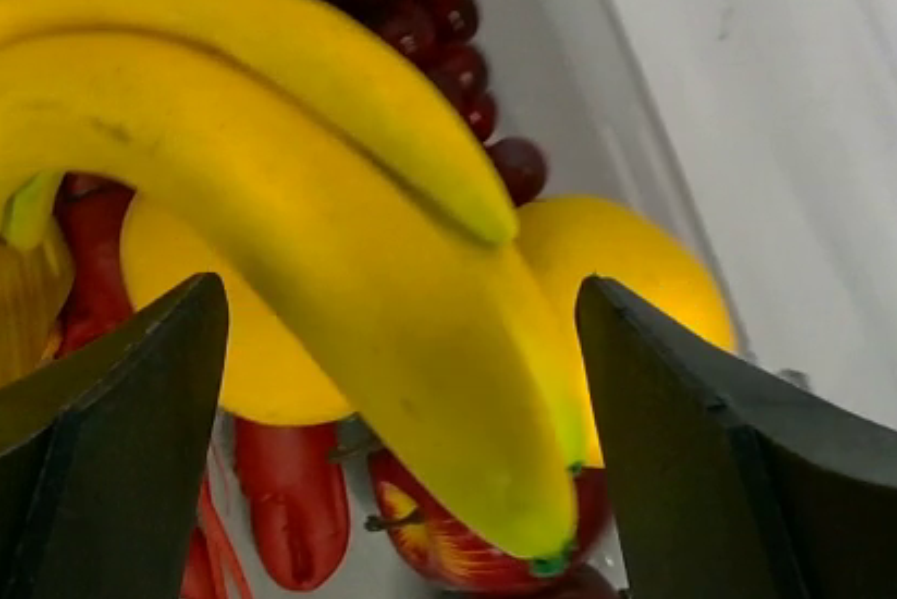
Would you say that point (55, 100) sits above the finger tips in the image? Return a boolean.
true
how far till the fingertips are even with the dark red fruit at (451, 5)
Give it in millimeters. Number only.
131
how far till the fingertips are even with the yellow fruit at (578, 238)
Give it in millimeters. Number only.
49
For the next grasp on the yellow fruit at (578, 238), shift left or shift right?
right
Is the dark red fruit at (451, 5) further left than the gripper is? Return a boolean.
false
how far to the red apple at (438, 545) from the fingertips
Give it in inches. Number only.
5.0
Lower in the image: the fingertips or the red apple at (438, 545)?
the red apple at (438, 545)
